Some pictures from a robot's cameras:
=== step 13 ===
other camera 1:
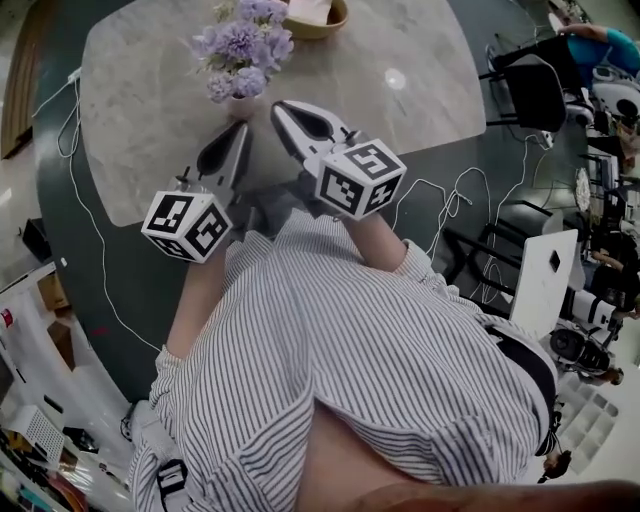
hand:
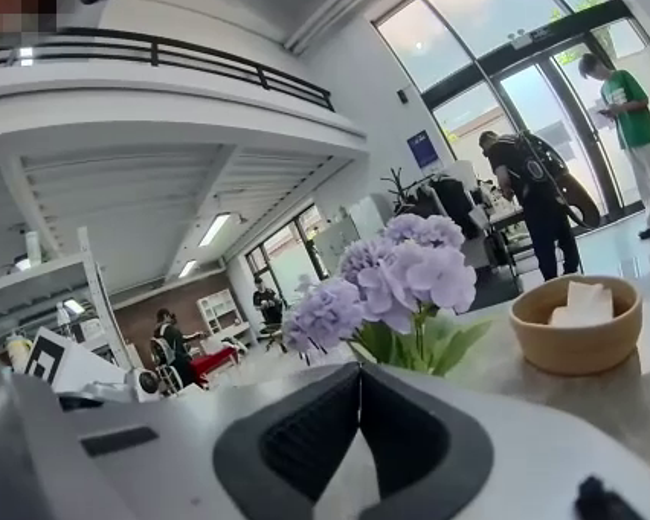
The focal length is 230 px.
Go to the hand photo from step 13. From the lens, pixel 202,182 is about 2.73m away.
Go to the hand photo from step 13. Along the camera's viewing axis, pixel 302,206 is 4.49m out.
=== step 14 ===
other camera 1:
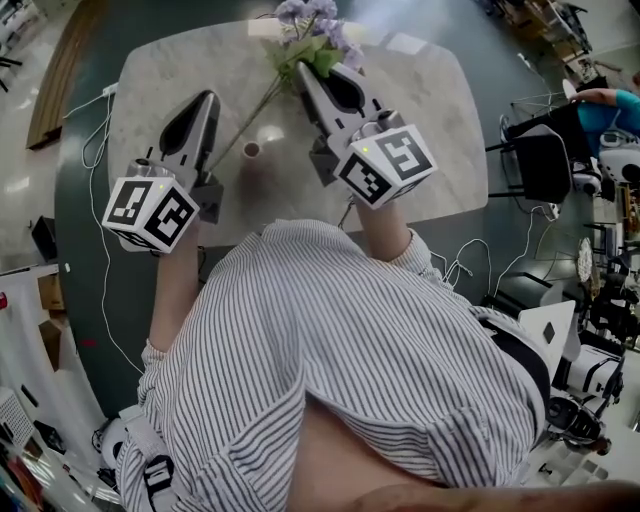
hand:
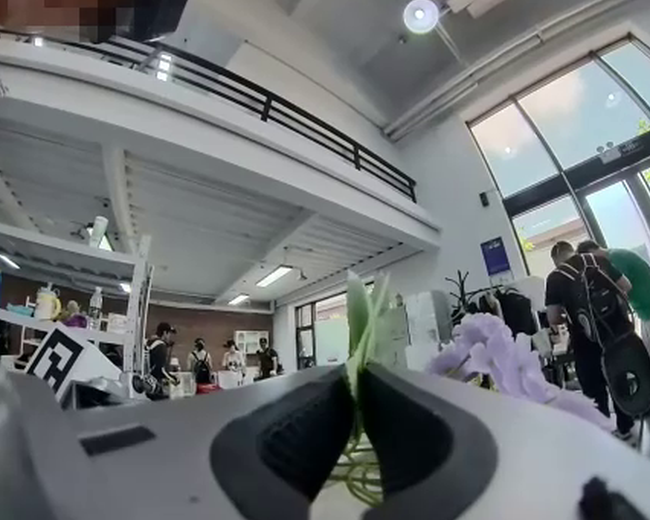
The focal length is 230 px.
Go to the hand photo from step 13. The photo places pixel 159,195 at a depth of 2.57m.
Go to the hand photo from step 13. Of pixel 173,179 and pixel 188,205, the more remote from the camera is pixel 188,205.
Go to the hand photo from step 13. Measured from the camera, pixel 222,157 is 2.28m away.
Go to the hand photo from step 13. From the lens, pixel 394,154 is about 3.00m away.
